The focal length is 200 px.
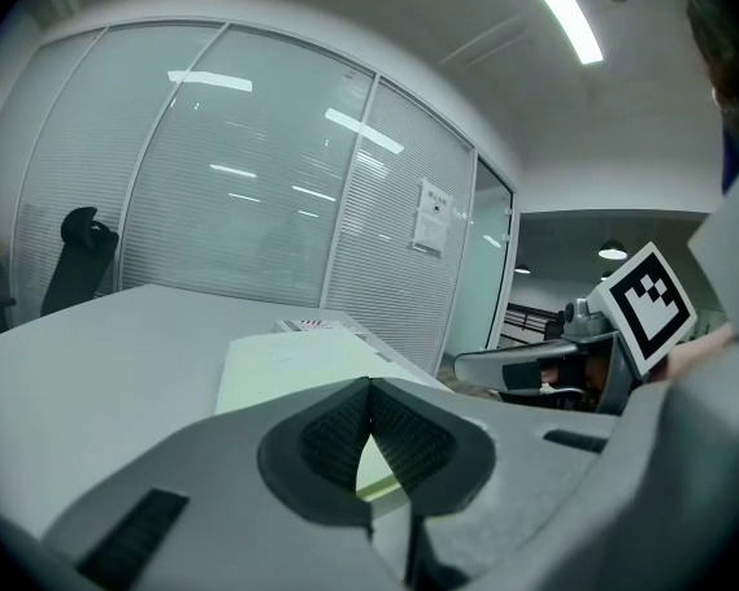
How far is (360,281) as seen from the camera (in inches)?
45.42

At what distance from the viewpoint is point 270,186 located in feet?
2.668

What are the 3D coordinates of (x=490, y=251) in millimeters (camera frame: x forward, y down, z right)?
(1924, -471, 1325)

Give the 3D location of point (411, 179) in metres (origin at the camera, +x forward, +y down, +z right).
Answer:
(1.188, -0.782, 0.285)

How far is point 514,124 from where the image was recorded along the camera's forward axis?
1814 mm

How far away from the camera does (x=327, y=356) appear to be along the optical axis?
0.990ft

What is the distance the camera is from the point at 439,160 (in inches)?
50.40

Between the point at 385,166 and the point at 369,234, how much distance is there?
456mm

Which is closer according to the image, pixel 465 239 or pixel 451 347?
pixel 465 239

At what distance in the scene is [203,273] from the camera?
747 millimetres

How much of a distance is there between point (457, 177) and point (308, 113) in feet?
4.059

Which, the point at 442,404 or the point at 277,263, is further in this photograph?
the point at 277,263

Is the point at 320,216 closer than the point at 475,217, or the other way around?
the point at 320,216

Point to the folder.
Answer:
[291,368]

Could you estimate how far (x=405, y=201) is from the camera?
120.2 cm

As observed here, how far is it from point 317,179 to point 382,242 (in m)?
0.522

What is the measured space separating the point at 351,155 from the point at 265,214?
592 mm

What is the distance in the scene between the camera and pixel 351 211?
1.039 meters
